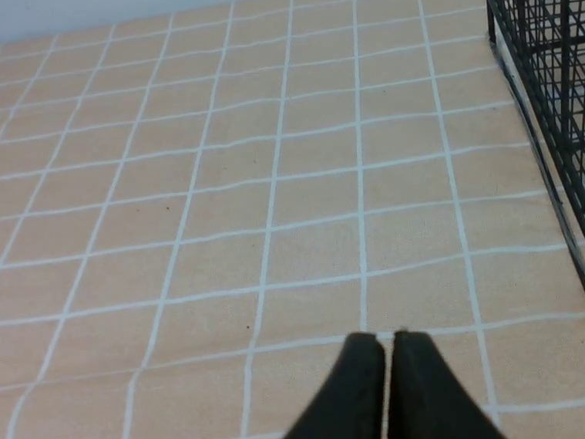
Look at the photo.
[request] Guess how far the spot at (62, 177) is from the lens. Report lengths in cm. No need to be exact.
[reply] 44 centimetres
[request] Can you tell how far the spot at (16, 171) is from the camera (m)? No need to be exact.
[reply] 0.45 metres
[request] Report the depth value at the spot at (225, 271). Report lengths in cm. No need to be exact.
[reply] 34 centimetres
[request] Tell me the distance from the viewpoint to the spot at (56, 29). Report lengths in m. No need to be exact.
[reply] 0.60 metres
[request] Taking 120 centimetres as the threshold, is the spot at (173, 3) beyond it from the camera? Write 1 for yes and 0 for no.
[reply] 0
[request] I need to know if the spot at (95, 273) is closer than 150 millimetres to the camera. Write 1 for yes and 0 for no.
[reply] 0
